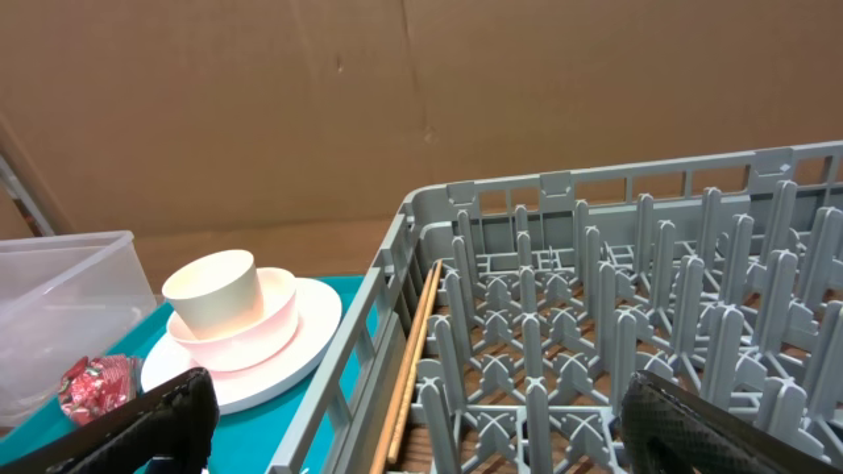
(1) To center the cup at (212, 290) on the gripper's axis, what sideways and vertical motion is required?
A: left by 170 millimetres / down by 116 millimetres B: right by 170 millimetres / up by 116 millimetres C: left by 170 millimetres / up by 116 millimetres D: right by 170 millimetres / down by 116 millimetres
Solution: A
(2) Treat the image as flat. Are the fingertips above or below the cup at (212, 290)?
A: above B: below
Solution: B
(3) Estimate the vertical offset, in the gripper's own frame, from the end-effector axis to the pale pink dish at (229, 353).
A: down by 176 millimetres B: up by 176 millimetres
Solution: A
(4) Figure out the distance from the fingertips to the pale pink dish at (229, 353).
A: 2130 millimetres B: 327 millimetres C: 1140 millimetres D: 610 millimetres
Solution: B
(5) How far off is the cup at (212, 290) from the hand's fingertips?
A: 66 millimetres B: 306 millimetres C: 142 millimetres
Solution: B
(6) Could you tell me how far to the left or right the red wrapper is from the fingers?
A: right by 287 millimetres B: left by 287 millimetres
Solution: B
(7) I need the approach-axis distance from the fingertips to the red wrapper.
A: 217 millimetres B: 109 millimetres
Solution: A
